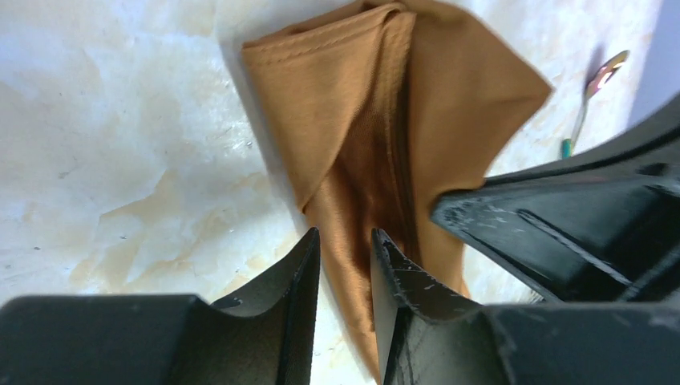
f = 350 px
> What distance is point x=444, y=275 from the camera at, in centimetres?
I'd estimate 17 centimetres.
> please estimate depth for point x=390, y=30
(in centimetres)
That's 15 centimetres.
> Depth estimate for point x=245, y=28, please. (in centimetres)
13 centimetres or so.
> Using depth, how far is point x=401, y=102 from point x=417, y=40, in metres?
They're about 0.03 metres apart.
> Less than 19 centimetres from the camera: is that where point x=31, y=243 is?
Yes.
